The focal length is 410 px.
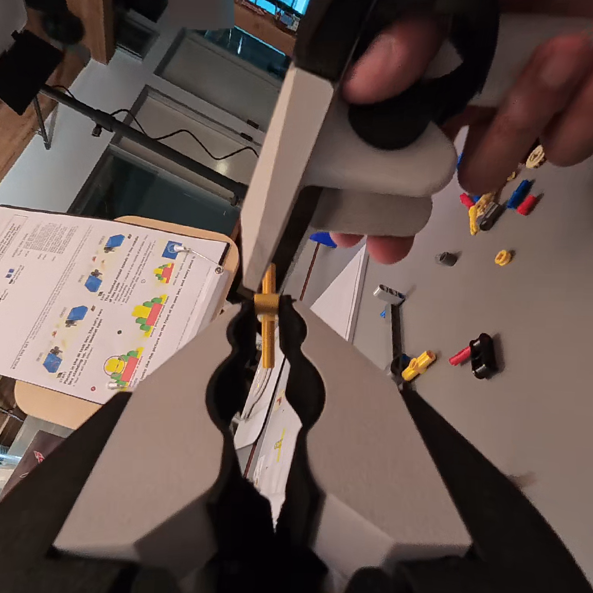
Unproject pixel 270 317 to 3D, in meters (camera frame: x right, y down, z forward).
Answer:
(-0.010, 0.009, 0.144)

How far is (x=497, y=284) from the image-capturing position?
0.231 metres

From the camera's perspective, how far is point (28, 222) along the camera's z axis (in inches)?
27.25

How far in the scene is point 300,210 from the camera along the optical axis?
6.51 inches

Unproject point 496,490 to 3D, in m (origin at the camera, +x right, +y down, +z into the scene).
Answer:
(0.035, 0.035, 0.072)

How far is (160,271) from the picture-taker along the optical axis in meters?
0.617

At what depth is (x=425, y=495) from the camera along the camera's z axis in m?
0.069

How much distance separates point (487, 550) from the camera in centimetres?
6.1

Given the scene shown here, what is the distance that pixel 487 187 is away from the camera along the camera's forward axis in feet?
0.600

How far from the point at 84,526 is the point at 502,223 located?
257 mm

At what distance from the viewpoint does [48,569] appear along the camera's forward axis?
53 millimetres

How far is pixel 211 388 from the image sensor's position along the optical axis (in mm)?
93

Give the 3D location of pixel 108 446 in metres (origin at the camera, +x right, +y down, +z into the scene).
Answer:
(-0.037, 0.030, 0.075)
